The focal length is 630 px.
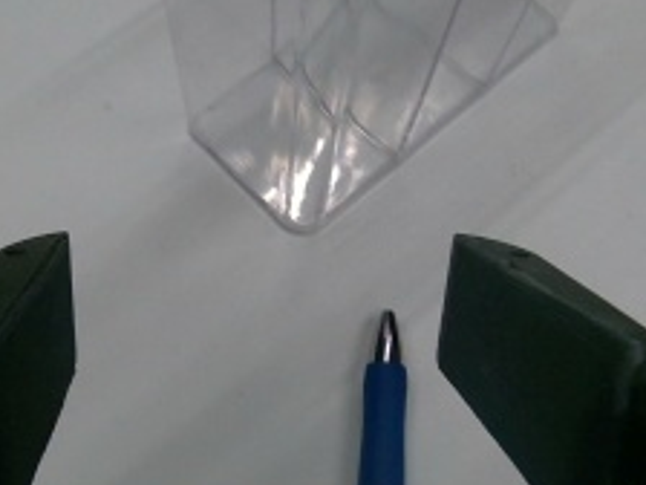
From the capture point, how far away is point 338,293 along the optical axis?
18.5 centimetres

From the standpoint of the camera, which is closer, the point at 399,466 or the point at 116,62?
the point at 399,466

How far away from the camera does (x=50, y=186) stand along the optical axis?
19.6 centimetres

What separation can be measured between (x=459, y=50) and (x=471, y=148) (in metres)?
0.043

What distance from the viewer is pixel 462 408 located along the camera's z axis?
174 millimetres

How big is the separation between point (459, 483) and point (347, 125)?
3.75 inches

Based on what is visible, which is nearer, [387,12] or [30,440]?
[30,440]

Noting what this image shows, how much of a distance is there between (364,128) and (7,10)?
156mm

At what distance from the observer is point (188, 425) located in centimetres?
16.4

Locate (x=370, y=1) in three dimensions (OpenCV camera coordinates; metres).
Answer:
(0.008, -0.044, 0.119)

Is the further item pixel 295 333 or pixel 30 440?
pixel 295 333

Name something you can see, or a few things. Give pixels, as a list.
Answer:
- clear holder [373,56]

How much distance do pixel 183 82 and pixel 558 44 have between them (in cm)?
13.2

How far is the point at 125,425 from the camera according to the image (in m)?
0.162

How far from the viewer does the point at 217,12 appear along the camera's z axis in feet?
0.477

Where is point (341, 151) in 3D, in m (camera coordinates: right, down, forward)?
(0.004, -0.024, 0.170)

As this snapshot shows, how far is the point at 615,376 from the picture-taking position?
0.079 meters

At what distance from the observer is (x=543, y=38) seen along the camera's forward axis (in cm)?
23.0
